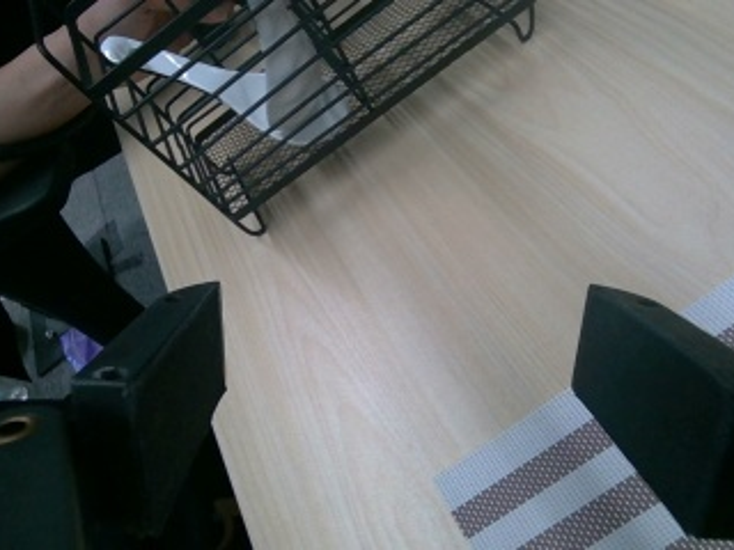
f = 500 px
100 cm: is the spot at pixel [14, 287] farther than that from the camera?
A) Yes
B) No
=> B
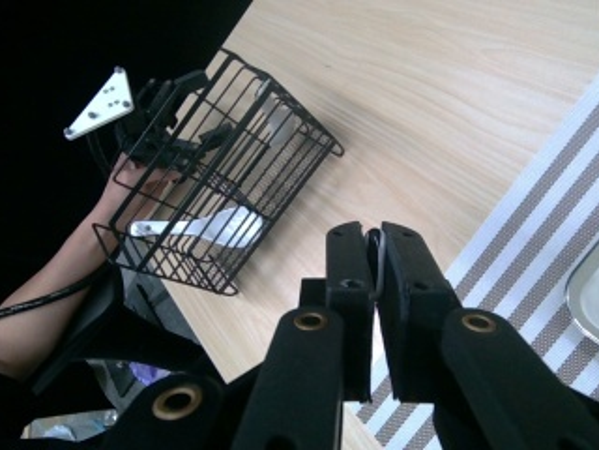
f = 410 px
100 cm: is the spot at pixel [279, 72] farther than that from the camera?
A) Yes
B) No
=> B
